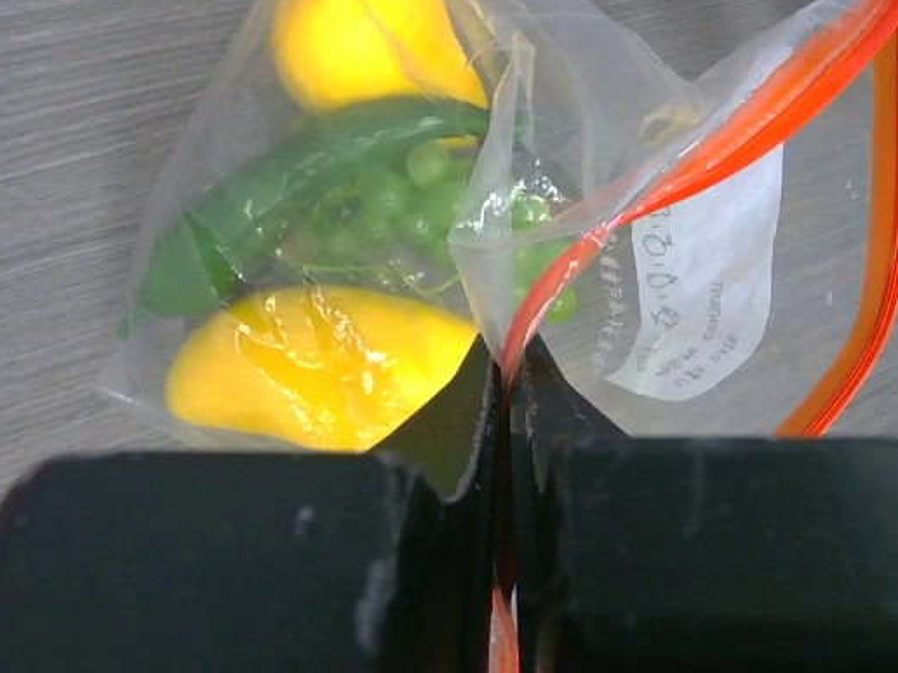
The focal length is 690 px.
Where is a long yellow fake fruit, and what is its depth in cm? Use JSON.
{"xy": [322, 367], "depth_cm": 26.0}
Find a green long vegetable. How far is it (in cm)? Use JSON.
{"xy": [225, 233], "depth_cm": 26.3}
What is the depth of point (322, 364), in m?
0.260
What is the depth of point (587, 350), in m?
0.315
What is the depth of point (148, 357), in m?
0.272
